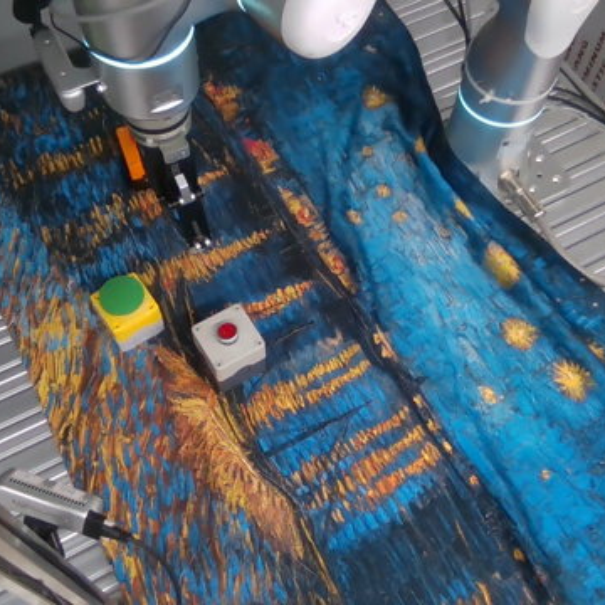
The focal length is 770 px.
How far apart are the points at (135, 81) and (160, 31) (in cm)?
6.0
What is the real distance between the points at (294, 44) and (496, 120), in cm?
51.5
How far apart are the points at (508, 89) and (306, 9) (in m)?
0.49
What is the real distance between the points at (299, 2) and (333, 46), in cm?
5.8
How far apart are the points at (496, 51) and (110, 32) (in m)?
0.54
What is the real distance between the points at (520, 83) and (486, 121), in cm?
8.5
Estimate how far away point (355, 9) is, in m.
0.64
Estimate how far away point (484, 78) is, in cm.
103.0
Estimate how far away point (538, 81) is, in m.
1.01
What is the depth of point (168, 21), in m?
0.66
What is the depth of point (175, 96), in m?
0.73
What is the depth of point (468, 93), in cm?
107.8
